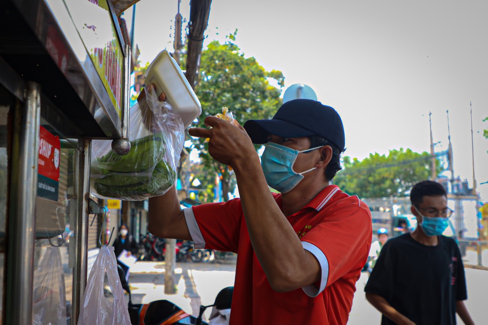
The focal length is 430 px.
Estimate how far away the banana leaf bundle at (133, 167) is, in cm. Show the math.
Opposite edges: (92, 186), (167, 160)
Physical span ≈ 29.6 cm
Span in the image = √((167 - 92)² + (186 - 160)²) = 79 px
Distance from the camera = focal length · physical span / span in the image = 430 · 29.6 / 79 = 161.1 cm
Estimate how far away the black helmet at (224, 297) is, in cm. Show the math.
Opposite edges: (225, 287), (225, 309)
Physical span ≈ 14.6 cm
Span in the image = 309 - 287 = 22 px
Distance from the camera = focal length · physical span / span in the image = 430 · 14.6 / 22 = 285.4 cm
